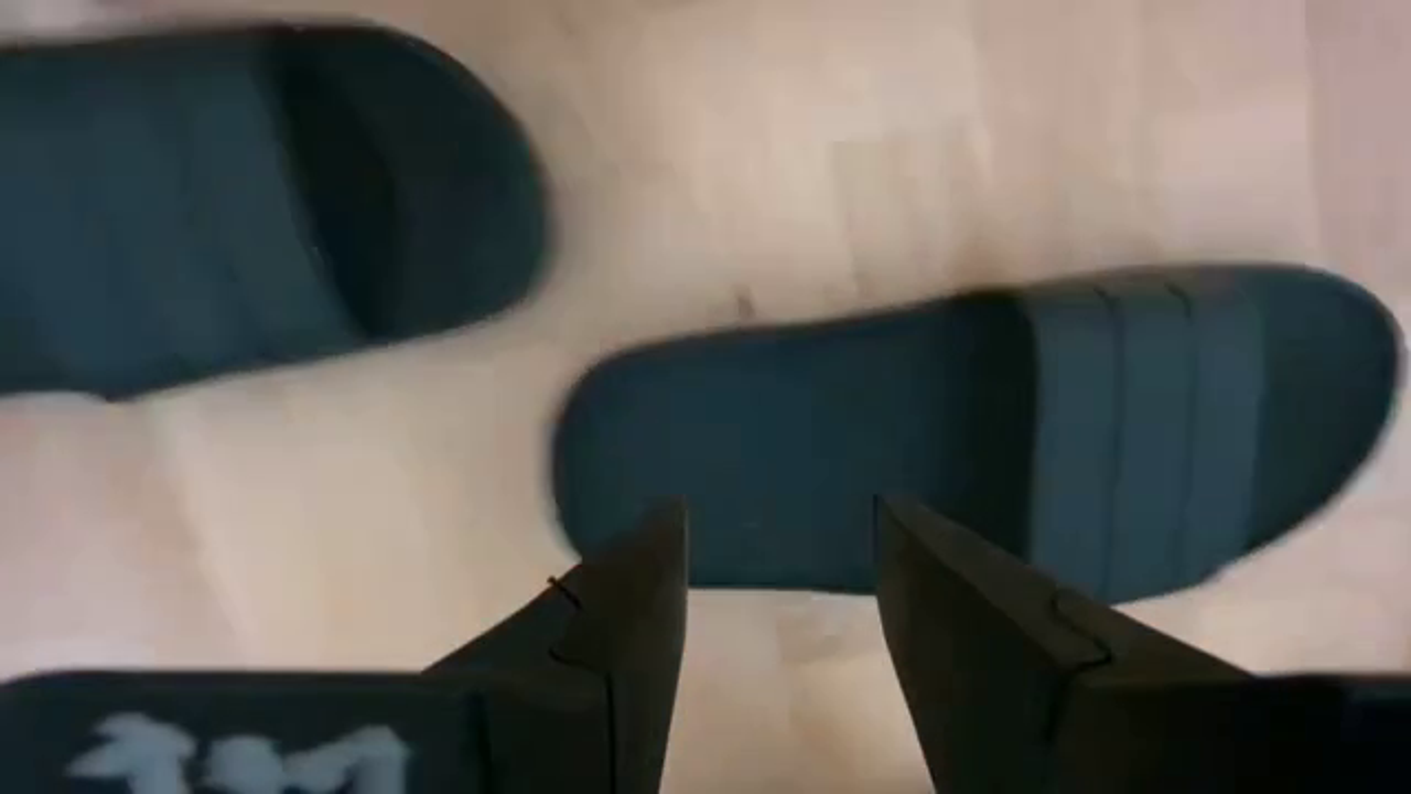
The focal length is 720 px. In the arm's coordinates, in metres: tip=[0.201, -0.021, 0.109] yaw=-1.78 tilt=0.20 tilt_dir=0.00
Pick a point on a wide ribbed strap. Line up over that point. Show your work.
Wide ribbed strap: pixel (164, 285)
Spot straight below the gripper: (759, 407)
Error right in the image ≈ -0.155 m
Error up in the image ≈ 0.036 m
Image right, in the arm's axes = (cos(yaw), sin(yaw)) = (cos(-1.78), sin(-1.78)) = (-0.208, -0.978)
Image up, in the arm's axes = (-sin(yaw), cos(yaw)) = (0.978, -0.208)
Move = error right · image right + error up · image up = -0.155 · (-0.208, -0.978) + 0.036 · (0.978, -0.208) = (0.067, 0.144) m
Target = tip + move = (0.201, -0.021) + (0.067, 0.144) = (0.268, 0.123) m
Distance to move = √(0.067² + 0.144²) = 0.159 m
Already lined up (within 0.02 m)? 0.159 ≥ 0.02, so no
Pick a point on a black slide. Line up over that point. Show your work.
Black slide: pixel (1129, 415)
Spot straight below the gripper: (759, 407)
Error right in the image ≈ 0.089 m
Error up in the image ≈ 0.006 m
Image right, in the arm's axes = (cos(yaw), sin(yaw)) = (cos(-1.78), sin(-1.78)) = (-0.208, -0.978)
Image up, in the arm's axes = (-sin(yaw), cos(yaw)) = (0.978, -0.208)
Move = error right · image right + error up · image up = 0.089 · (-0.208, -0.978) + 0.006 · (0.978, -0.208) = (-0.013, -0.088) m
Target = tip + move = (0.201, -0.021) + (-0.013, -0.088) = (0.188, -0.109) m
Distance to move = √((-0.013)² + (-0.088)²) = 0.089 m
Already lined up (within 0.02 m)? 0.089 ≥ 0.02, so no
